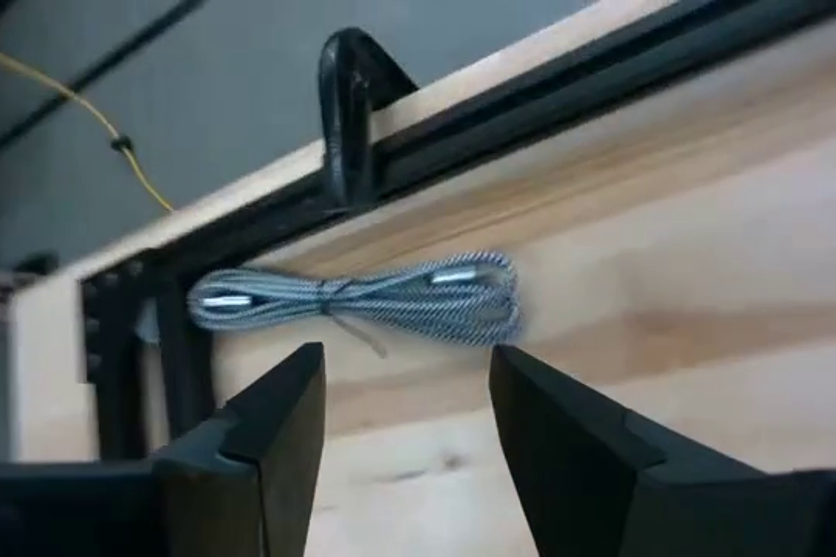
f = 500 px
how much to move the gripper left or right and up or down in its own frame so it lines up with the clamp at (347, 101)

Shift 2.0 centimeters to the left and 5.5 centimeters up.

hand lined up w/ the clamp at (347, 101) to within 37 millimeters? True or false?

False

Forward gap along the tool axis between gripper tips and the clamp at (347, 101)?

About 9.3 centimeters along the axis.

